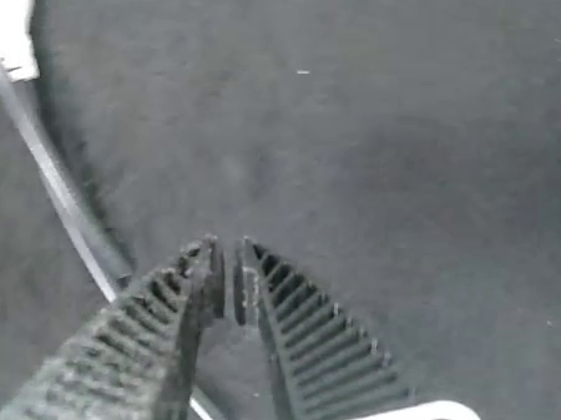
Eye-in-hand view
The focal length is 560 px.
Prompt: Length of the straight line joining the surface at 321,175 and the surface at 125,87? Say it as you would aloud.
Response: seven centimetres

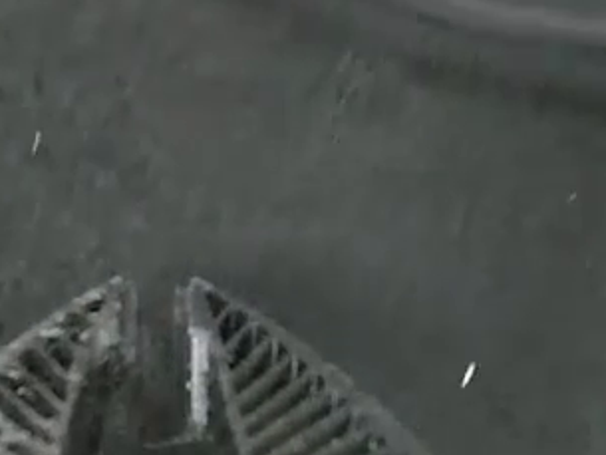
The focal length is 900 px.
Prompt: Length of the straight line joining the surface at 22,0 and the surface at 257,98? Say it as you would aloud.
Response: four centimetres

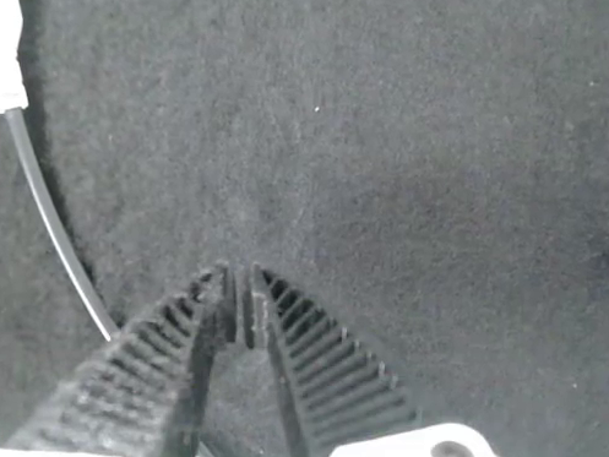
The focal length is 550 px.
Prompt: Length of the straight line joining the surface at 416,87 and the surface at 175,314? Say it as you would aloud.
Response: nine centimetres

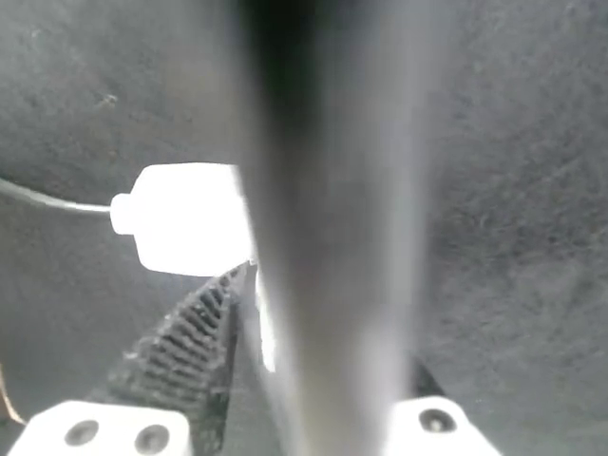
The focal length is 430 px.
Prompt: Length of the straight line joining the surface at 143,48 and the surface at 525,404? Say it as you would aloud.
Response: nineteen centimetres

